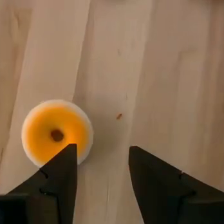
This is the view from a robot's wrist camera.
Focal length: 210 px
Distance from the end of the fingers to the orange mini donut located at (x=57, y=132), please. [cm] 5.1 cm.
